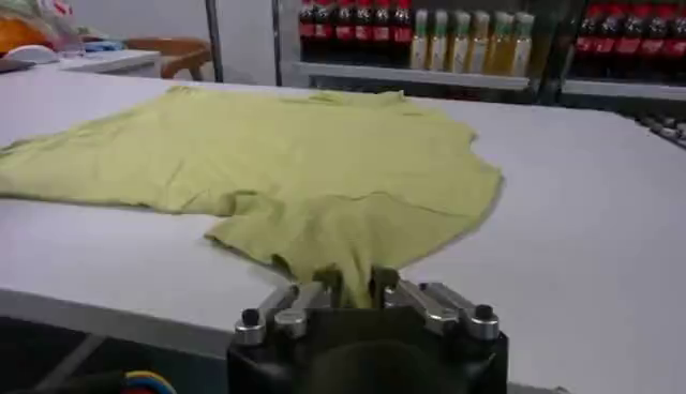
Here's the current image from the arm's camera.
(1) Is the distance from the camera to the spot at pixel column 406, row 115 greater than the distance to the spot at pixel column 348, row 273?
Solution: Yes.
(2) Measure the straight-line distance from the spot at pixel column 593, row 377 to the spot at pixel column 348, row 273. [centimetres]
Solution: About 13.6 cm, straight-line.
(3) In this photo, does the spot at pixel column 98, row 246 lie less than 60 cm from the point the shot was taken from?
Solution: Yes.
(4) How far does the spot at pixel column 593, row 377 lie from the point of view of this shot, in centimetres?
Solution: That's 17.5 cm.
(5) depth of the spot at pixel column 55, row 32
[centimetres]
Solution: 95.4 cm or so.
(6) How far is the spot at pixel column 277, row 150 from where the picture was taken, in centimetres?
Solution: It's roughly 41.9 cm from the lens.
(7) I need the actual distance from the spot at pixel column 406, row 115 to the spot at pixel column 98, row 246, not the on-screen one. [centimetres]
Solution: Somewhere around 44.7 cm.
